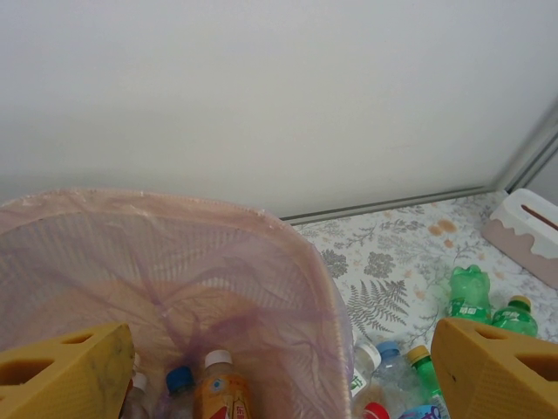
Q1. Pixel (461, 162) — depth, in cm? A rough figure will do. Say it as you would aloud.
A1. eighty-three centimetres

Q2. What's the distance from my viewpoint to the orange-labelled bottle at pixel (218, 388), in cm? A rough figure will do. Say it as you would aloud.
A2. thirty-four centimetres

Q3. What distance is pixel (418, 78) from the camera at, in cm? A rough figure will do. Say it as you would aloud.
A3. fifty-nine centimetres

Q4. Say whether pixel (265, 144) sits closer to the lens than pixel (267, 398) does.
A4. no

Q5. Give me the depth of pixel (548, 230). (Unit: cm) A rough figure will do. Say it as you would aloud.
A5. sixty-five centimetres

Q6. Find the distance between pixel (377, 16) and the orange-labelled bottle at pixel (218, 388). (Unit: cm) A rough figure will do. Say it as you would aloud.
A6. fifty-two centimetres

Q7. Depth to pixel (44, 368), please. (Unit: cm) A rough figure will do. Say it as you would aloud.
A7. seven centimetres

